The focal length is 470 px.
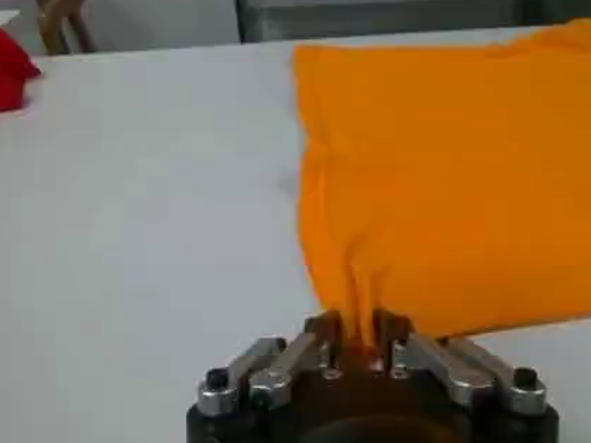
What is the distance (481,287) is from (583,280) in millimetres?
57

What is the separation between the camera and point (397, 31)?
1526 millimetres

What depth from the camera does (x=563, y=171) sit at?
0.329 meters

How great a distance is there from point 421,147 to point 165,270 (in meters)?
0.217

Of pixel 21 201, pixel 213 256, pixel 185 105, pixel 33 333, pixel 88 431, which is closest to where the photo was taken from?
pixel 88 431

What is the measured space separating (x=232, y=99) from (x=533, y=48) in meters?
0.358

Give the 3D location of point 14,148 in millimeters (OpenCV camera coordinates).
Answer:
(-237, -62, 409)

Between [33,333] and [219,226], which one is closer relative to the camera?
[33,333]

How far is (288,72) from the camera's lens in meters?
0.518

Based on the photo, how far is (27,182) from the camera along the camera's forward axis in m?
0.364

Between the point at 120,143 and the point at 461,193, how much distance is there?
0.932ft

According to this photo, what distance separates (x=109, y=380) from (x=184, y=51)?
1.558ft

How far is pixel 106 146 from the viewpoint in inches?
15.92

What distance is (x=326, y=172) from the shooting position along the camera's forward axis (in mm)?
340

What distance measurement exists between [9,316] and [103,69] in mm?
382

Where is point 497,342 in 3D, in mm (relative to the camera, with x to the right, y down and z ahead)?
(99, 59, 222)

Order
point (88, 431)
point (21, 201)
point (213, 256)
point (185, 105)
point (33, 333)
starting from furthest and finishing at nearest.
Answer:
point (185, 105) → point (21, 201) → point (213, 256) → point (33, 333) → point (88, 431)

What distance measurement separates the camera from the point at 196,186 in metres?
0.346

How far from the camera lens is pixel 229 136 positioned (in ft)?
1.332

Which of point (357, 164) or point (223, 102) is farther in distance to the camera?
point (223, 102)

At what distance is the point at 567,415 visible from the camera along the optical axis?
189mm

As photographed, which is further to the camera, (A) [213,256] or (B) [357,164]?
(B) [357,164]

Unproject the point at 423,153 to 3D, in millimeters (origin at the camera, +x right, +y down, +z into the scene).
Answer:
(102, -54, 360)
